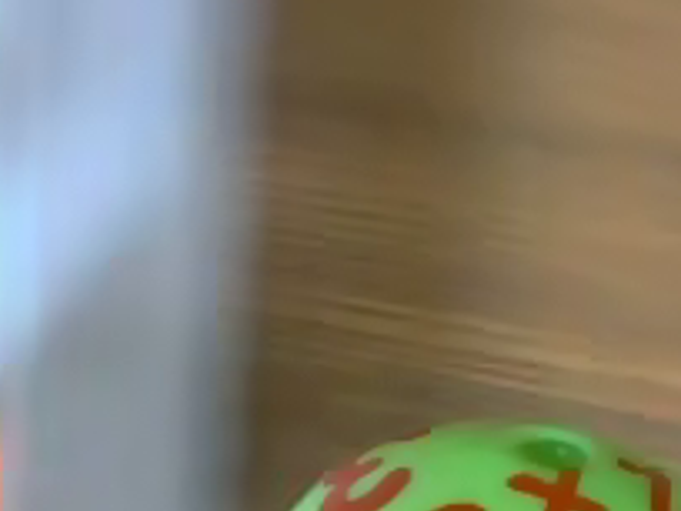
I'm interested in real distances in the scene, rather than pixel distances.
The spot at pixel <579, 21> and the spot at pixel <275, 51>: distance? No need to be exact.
roughly 6 cm
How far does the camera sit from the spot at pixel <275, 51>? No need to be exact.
roughly 24 cm
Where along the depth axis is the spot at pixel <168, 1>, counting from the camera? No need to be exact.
roughly 23 cm
